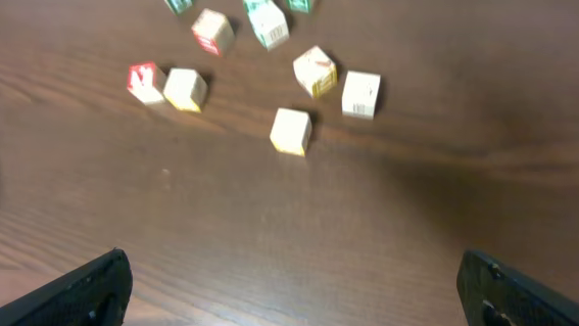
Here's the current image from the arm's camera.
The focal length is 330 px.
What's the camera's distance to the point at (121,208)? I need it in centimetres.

33.9 centimetres

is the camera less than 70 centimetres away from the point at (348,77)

Yes

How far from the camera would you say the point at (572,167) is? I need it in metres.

0.275 metres

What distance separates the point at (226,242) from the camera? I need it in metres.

0.308 metres

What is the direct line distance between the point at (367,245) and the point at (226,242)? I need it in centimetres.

12.7 centimetres

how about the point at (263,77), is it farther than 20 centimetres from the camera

Yes

